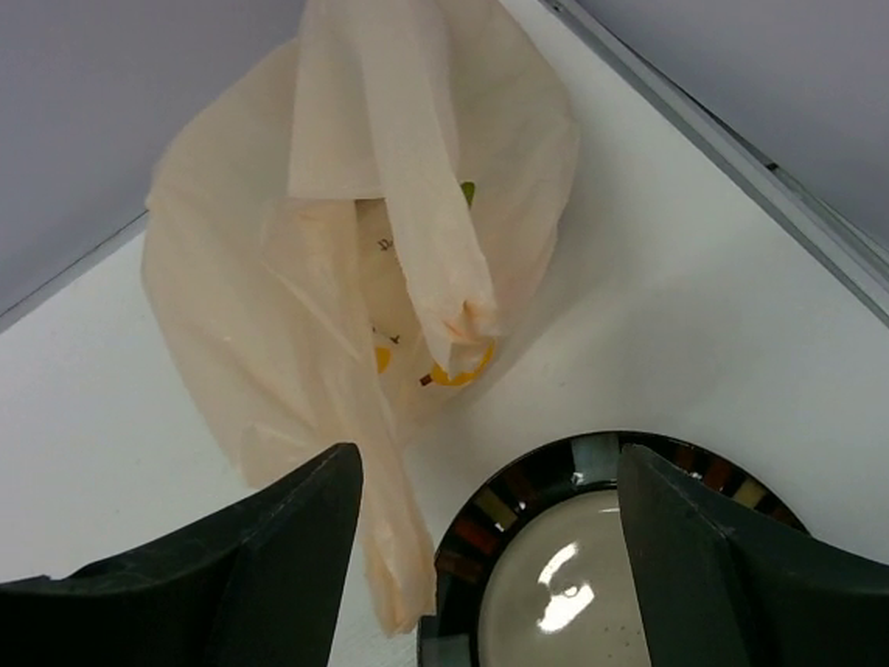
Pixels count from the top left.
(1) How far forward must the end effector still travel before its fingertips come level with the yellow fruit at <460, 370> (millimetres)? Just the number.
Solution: 62
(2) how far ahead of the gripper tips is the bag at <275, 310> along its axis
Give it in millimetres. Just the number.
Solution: 135
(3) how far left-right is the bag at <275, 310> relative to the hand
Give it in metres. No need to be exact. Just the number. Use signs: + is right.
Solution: -0.10
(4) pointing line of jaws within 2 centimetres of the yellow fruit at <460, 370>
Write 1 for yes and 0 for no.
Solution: 0
